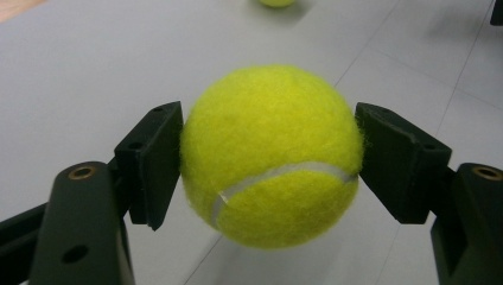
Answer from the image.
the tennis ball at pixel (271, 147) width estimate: 6.5 centimeters
